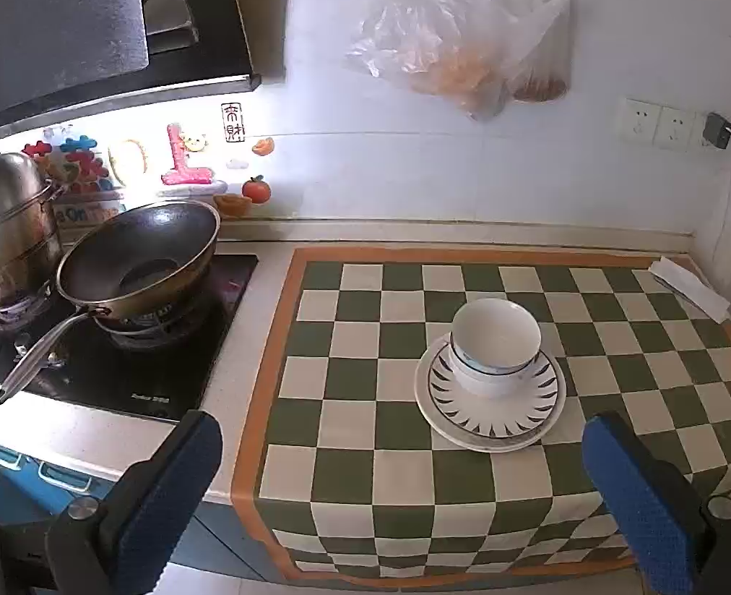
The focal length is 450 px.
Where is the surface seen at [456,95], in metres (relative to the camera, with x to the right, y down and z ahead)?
(0.139, -0.315, 0.626)

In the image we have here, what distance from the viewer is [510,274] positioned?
82.1cm

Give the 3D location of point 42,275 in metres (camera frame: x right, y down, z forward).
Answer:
(-0.656, -0.038, 0.718)

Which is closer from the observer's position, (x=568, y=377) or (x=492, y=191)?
(x=568, y=377)

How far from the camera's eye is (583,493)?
1.570 ft

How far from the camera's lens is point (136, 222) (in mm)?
774

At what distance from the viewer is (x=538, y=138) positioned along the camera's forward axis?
745 mm

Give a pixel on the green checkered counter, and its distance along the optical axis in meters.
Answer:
(352, 406), 0.611 meters

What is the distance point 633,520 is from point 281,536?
58.5 centimetres

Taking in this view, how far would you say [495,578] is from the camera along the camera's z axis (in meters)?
0.70

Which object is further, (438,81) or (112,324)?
(112,324)

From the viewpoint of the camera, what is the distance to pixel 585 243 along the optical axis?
2.885 feet

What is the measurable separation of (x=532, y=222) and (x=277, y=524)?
2.432ft

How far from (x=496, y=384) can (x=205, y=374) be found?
0.43 metres

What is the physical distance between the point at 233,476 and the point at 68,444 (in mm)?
292

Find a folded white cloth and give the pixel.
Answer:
(690, 286)

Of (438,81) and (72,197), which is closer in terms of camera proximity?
(438,81)

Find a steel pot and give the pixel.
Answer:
[0,225]

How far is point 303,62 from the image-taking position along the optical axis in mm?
688

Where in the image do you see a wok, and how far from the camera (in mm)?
[139,256], 768 mm

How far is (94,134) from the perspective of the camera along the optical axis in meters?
0.79
